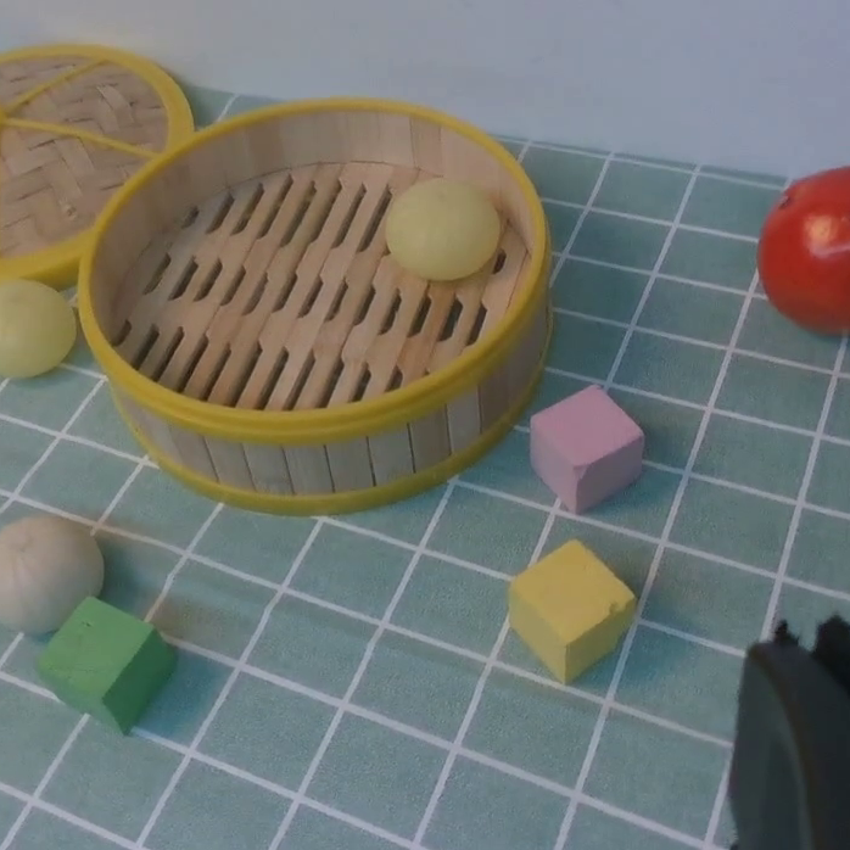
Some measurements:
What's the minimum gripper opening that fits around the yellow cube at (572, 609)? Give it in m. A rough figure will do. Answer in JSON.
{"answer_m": 0.05}

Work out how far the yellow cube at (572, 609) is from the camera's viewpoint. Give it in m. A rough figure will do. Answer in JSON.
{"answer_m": 0.42}

